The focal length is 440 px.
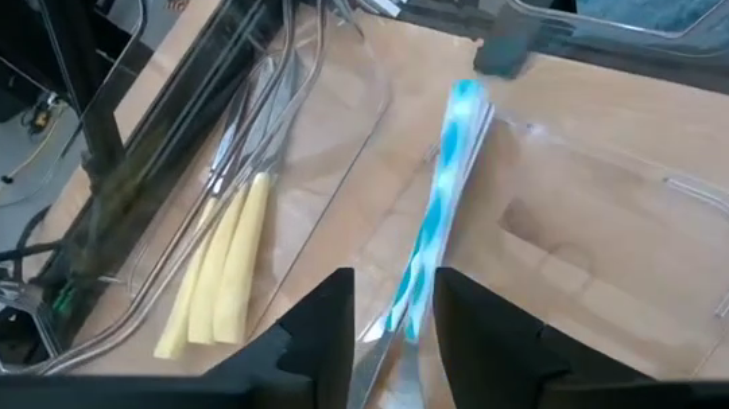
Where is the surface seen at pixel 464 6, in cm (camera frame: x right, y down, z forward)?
(5.8, -11.5, 25.6)

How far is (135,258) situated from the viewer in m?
0.333

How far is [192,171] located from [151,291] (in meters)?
0.094

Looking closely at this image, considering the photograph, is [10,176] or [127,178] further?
[10,176]

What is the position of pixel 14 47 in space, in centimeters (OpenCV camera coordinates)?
(-47.2, -21.1, 58.2)

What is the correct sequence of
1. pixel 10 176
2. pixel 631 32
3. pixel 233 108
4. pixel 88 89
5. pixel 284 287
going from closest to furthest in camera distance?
pixel 631 32, pixel 284 287, pixel 88 89, pixel 233 108, pixel 10 176

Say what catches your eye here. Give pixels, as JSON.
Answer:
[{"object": "blue-handled utensil", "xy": [446, 202]}]

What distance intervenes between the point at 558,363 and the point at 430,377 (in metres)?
0.134

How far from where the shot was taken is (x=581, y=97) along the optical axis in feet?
0.660

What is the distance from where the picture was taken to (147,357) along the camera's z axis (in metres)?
0.279

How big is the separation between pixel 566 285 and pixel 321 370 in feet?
0.461

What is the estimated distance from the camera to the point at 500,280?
187mm

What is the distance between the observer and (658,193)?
17.0cm

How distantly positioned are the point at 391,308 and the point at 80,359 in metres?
0.265

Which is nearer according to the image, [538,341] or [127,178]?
[538,341]

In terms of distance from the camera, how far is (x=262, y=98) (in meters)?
0.324

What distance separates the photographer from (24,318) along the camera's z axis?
1.124ft

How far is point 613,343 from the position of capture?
0.158 metres
